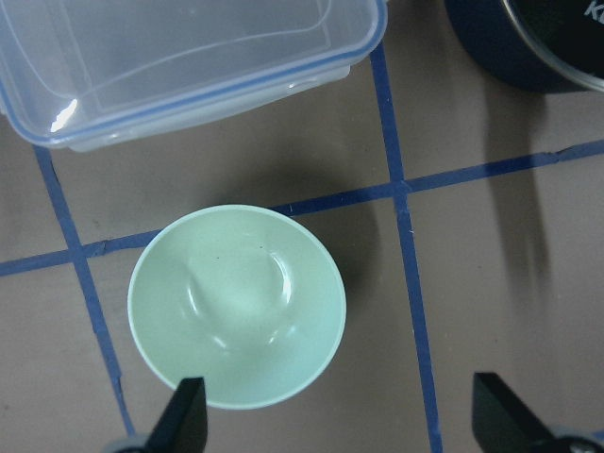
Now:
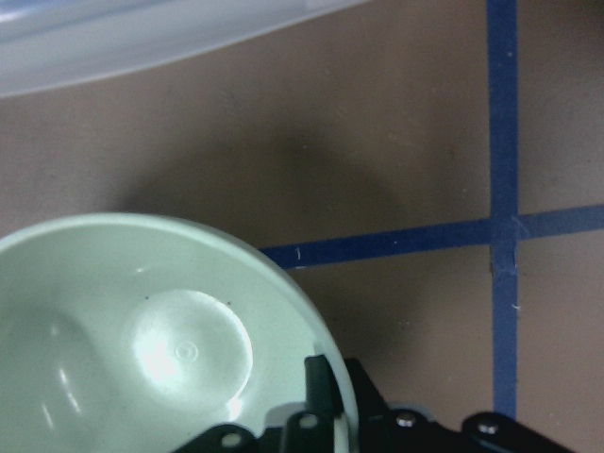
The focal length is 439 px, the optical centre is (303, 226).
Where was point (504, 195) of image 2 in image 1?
[395, 170]
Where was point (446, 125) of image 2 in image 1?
[361, 136]
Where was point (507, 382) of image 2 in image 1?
[413, 277]
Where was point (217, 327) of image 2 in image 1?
[249, 254]
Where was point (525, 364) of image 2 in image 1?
[422, 265]
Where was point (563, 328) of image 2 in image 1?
[439, 242]
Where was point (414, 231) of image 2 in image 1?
[351, 192]
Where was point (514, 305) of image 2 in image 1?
[410, 230]
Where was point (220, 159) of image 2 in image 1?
[247, 161]
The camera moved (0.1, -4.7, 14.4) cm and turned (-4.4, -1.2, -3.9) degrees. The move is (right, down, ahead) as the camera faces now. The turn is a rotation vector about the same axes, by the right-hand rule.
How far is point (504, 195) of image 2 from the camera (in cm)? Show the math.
Same point in image 1: (395, 170)
Lens distortion: small
Without the rotation = (395, 170) rotated by (4.4, 1.2, 3.9) degrees = (411, 142)
Shift in x = 411 - 504 = -93 px
Pixels from centre = 411 - 303 = 108 px
Depth = (focal length * move right - pixels from centre * move ahead) / shift = (439 * 0.1 - 108 * 14.4) / (-93) = (43.9 - 1555.2) / (-93) = -1511.3 / (-93) = 16.3 cm
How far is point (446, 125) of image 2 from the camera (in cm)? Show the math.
Same point in image 1: (361, 136)
Lens distortion: small
Without the rotation = (361, 136) rotated by (4.4, 1.2, 3.9) degrees = (379, 105)
Shift in x = 379 - 446 = -67 px
Pixels from centre = 379 - 303 = 76 px
Depth = (focal length * move right - pixels from centre * move ahead) / shift = (439 * 0.1 - 76 * 14.4) / (-67) = (43.9 - 1094.4) / (-67) = -1050.5 / (-67) = 15.7 cm
